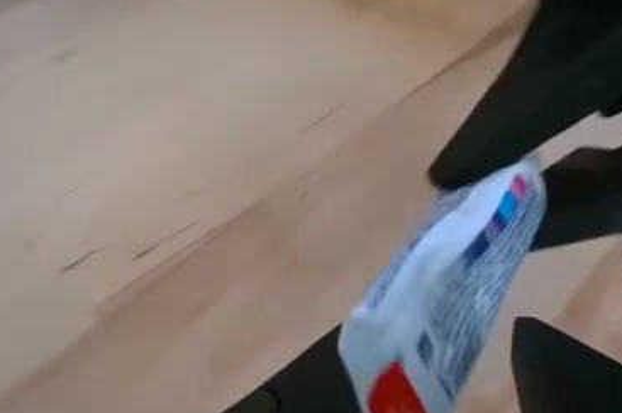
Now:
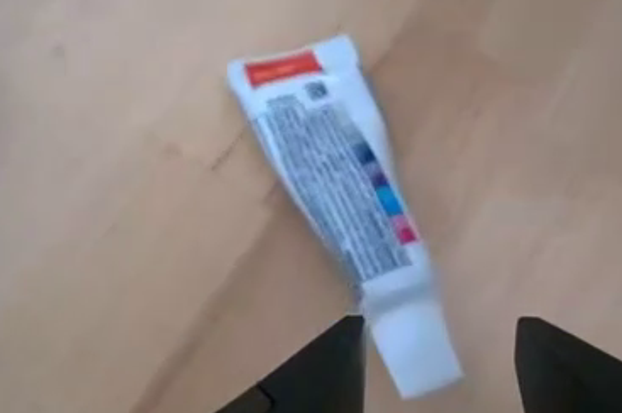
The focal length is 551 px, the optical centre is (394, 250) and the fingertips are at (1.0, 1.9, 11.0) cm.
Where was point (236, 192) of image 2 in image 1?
[78, 293]
